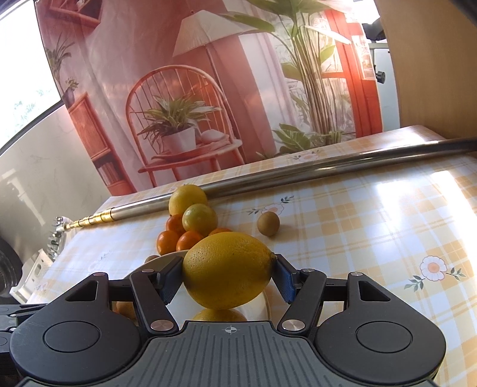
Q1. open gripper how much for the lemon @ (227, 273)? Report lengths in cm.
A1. 5.3 cm

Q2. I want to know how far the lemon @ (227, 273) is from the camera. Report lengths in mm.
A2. 114 mm

